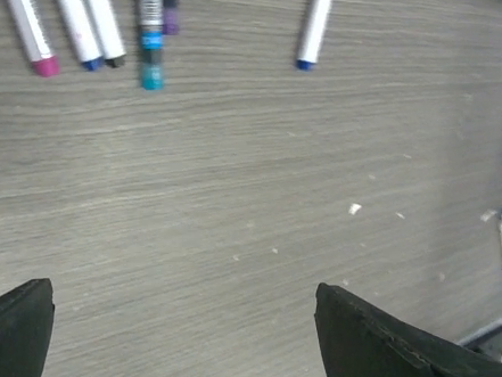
**Must the jaws be moved left so they line up with the pink cap? Return a boolean.**
true

**From this vantage point, how far off is the pink cap?**
8 inches

